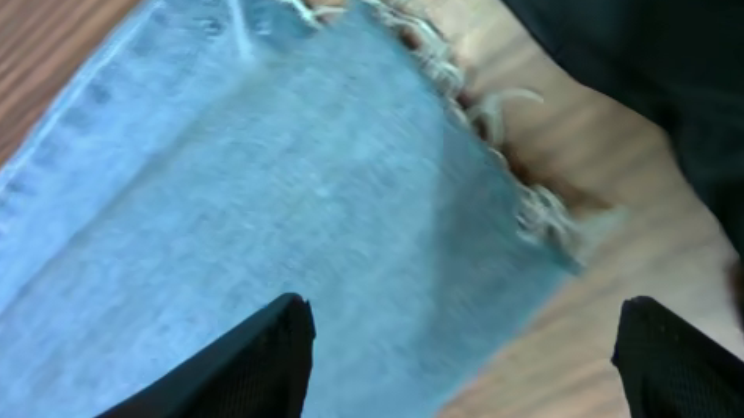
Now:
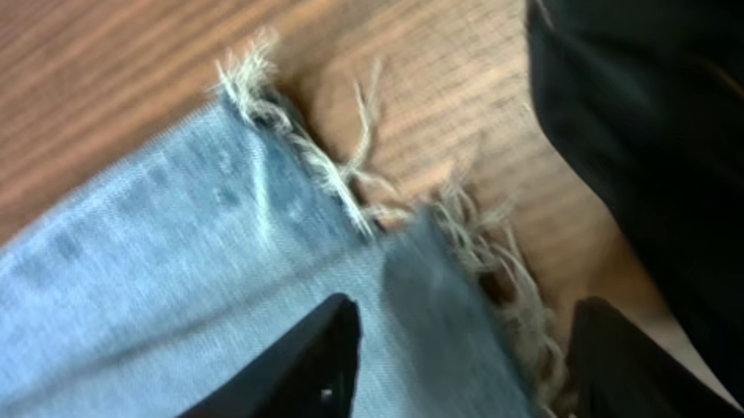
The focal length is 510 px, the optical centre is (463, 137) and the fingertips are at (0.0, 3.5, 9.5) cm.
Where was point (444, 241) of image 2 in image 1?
[368, 10]
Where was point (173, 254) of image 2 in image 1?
[182, 83]
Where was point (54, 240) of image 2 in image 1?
[87, 91]
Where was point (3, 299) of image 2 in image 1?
[58, 148]
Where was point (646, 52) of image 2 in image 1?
out of view
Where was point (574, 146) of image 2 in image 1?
out of view
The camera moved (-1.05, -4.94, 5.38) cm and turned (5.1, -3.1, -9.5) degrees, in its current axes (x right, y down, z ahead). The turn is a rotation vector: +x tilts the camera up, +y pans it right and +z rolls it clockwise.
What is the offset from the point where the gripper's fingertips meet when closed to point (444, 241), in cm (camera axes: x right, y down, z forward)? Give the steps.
Same point in image 1: (368, 10)
Lens distortion: small
Corrected for the turn = (368, 10) rotated by (-5.1, 3.1, 9.5) degrees = (416, 47)
Shift in y = 47 − 241 = -194 px
Pixels from centre = 47 − 137 = -90 px
Depth = (focal length × move down − pixels from centre × move ahead) / shift = (510 × (-4.94) − (-90) × 5.38) / (-194) = (-2519.4 − (-484.2)) / (-194) = -2035.2 / (-194) = 10.5 cm
Right of the camera = (x − centre x) × depth / focal length = (444 − 463) × 10.5 / 510 = -0.4 cm
Down from the camera = (y − centre y) × depth / focal length = (241 − 137) × 10.5 / 510 = 2.1 cm
From the fingertips = (right, down, depth) − fingertips = (-0.4, 2.1, 10.5) − (0.0, 3.5, 9.5) = (-0.4, -1.4, 1.0) cm
Would closing now pinch that exact spot? maybe
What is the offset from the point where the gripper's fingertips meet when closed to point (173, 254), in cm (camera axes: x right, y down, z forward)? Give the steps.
Same point in image 1: (182, 83)
Lens distortion: small
Corrected for the turn = (182, 83) rotated by (-5.1, 3.1, 9.5) degrees = (228, 88)
Shift in y = 88 − 254 = -166 px
Pixels from centre = 88 − 137 = -49 px
Depth = (focal length × move down − pixels from centre × move ahead) / shift = (510 × (-4.94) − (-49) × 5.38) / (-166) = (-2519.4 − (-263.62)) / (-166) = -2255.78 / (-166) = 13.6 cm
Right of the camera = (x − centre x) × depth / focal length = (173 − 463) × 13.6 / 510 = -7.7 cm
Down from the camera = (y − centre y) × depth / focal length = (254 − 137) × 13.6 / 510 = 3.1 cm
From the fingertips = (right, down, depth) − fingertips = (-7.7, 3.1, 13.6) − (0.0, 3.5, 9.5) = (-7.7, -0.4, 4.1) cm
Would closing now pinch that exact spot? no
